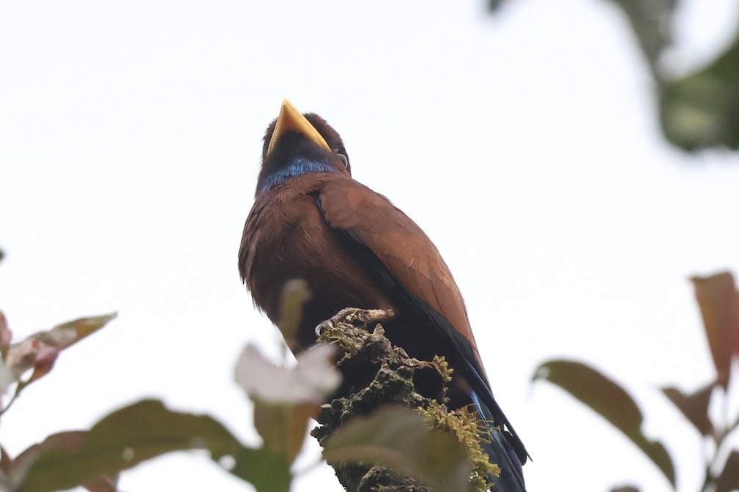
**Question:** Distance of the dark leaf silhouette at (606, 405) from the lens, in mm? A rough figure will do. Say it as you would aloud.
**Answer:** Five hundred thirty-five millimetres.

**Question:** Tell me how far into the scene the green leaf at (125, 445) sits, measured from the camera. I need it in mm. A rough figure will do. Say it as you would aloud.
**Answer:** Five hundred twenty-four millimetres.

